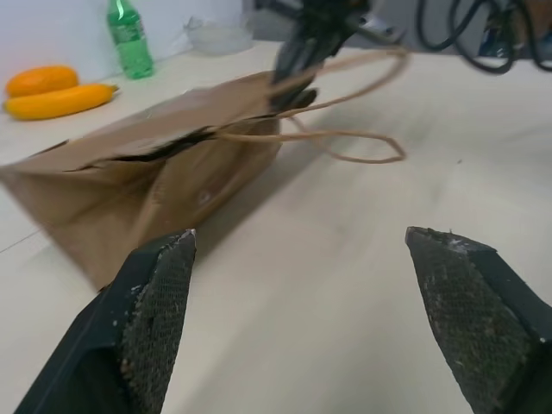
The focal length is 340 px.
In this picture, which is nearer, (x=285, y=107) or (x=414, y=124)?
(x=285, y=107)

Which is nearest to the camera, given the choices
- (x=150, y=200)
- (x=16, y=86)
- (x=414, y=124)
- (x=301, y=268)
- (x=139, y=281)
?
(x=139, y=281)

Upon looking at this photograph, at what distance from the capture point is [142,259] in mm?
74

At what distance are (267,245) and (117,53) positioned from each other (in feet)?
2.15

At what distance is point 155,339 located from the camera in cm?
6.9

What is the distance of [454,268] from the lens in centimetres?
7.8

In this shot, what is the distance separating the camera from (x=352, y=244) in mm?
248

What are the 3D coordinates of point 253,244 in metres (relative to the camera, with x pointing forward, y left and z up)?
(0.257, 0.017, -0.026)

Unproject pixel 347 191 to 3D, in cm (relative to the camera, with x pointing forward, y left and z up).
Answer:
(30.1, -6.2, 1.6)

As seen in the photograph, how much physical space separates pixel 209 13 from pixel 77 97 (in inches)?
17.90

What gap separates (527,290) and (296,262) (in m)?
0.18

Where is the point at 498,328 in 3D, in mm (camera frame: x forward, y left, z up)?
(63, -42, -22)

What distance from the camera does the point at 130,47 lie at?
2.088 feet

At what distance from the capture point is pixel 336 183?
1.027ft

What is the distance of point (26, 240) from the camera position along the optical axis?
0.28m

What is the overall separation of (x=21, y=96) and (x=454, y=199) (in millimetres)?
655

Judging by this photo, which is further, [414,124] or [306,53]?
[414,124]

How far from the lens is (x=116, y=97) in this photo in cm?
59.1

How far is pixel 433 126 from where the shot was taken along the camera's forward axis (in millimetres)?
389

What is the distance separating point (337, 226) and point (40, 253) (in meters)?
0.23

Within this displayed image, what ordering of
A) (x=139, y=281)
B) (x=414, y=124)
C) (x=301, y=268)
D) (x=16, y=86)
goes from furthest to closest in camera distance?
(x=16, y=86) → (x=414, y=124) → (x=301, y=268) → (x=139, y=281)

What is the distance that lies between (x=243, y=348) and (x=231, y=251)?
0.267 ft

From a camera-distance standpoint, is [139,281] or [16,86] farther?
[16,86]
